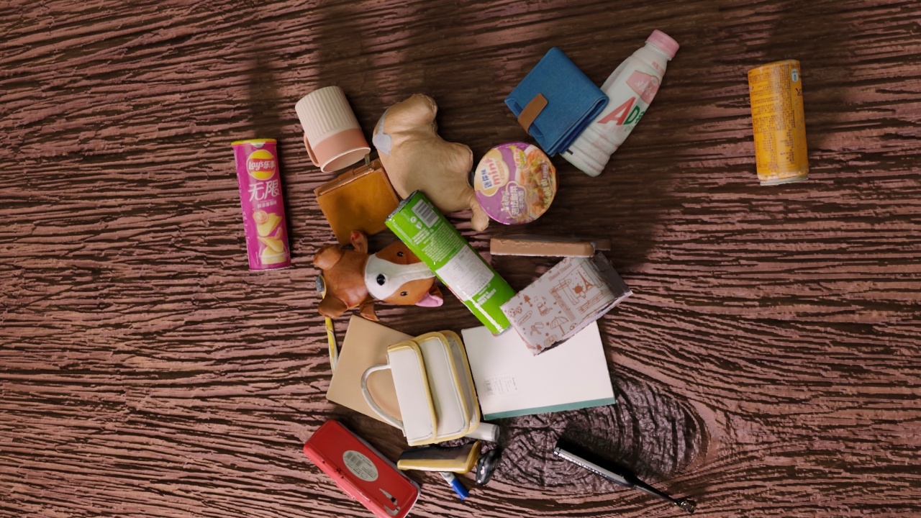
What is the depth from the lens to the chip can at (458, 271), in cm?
94.5
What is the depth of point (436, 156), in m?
0.92
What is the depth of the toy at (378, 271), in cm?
100.5
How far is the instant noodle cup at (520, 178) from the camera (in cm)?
91.3
